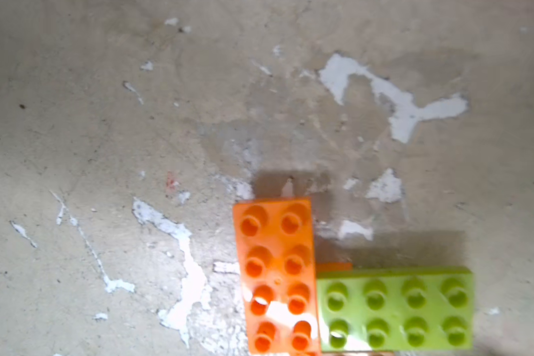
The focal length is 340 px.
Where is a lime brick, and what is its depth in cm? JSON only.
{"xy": [406, 307], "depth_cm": 14.0}
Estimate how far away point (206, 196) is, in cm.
15.6
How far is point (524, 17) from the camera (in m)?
0.131
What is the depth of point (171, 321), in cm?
17.2
